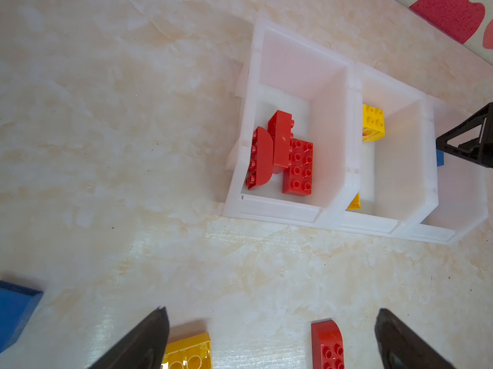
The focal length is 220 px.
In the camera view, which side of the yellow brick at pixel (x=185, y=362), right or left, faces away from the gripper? left
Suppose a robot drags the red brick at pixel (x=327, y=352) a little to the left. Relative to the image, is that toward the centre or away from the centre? toward the centre
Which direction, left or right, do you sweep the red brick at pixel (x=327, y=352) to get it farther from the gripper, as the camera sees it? right
